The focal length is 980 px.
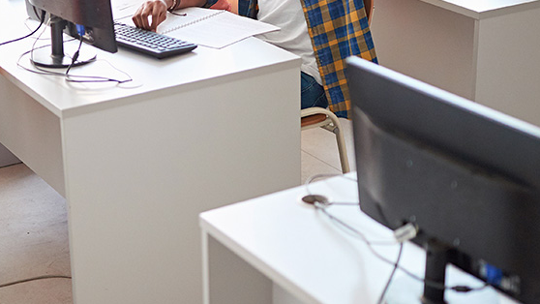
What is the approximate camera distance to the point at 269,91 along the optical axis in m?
2.52

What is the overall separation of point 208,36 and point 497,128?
1511mm

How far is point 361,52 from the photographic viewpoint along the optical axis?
286 cm

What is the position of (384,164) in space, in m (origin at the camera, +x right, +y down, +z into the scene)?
(0.17, 0.02, 1.50)

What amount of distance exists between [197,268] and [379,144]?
1191 millimetres

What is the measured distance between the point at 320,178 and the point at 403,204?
1.66ft

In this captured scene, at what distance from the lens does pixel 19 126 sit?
2.78 meters

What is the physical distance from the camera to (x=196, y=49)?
2610 millimetres

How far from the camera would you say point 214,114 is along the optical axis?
246cm

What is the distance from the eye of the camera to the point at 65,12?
2.46 m

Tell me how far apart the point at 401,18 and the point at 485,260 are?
7.34ft

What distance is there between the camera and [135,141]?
2367 millimetres

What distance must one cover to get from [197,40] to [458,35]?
100 cm

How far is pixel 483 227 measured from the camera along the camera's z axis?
53.7 inches

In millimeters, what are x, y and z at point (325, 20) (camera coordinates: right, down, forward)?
(161, -381, 2859)

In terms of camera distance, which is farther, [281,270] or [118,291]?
[118,291]

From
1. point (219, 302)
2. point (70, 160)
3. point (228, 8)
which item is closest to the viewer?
point (219, 302)

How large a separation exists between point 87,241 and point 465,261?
1.20 metres

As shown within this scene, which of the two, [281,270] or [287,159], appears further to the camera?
[287,159]

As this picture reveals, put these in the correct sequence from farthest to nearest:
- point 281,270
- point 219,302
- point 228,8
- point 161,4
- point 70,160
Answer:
1. point 228,8
2. point 161,4
3. point 70,160
4. point 219,302
5. point 281,270

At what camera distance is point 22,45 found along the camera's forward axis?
2.71m

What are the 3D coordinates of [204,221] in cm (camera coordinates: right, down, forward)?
(-12, 12, 178)

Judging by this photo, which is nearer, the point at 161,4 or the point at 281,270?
the point at 281,270
